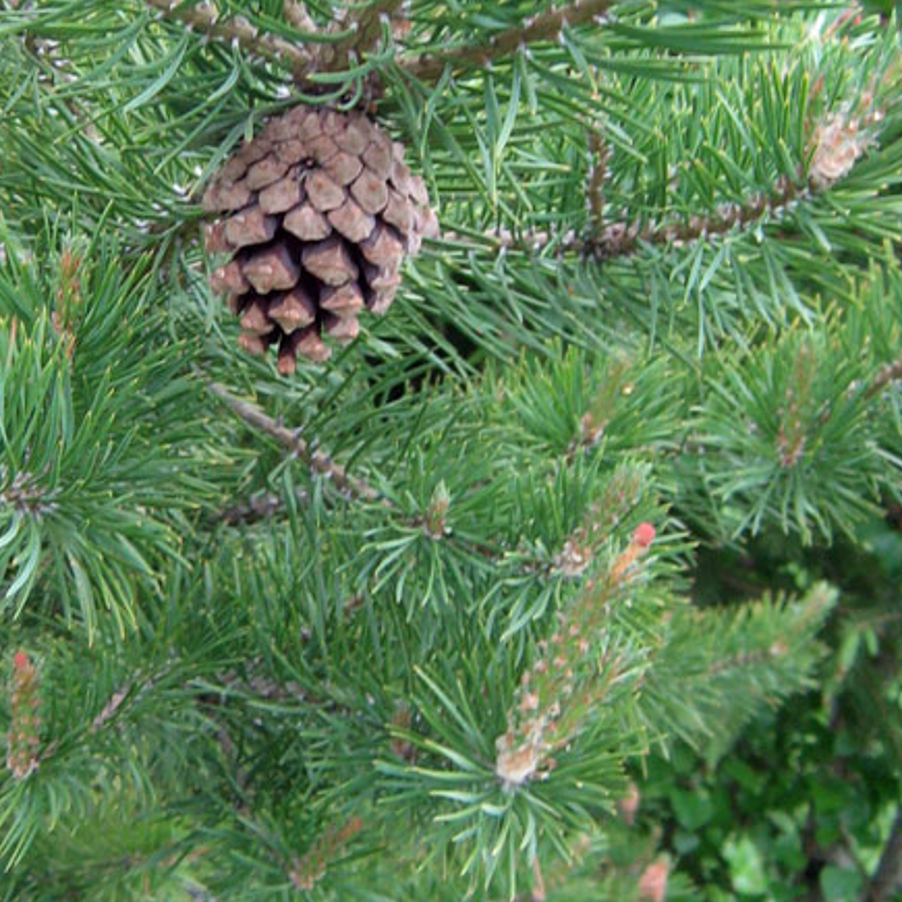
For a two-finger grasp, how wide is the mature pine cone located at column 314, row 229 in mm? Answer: 43 millimeters
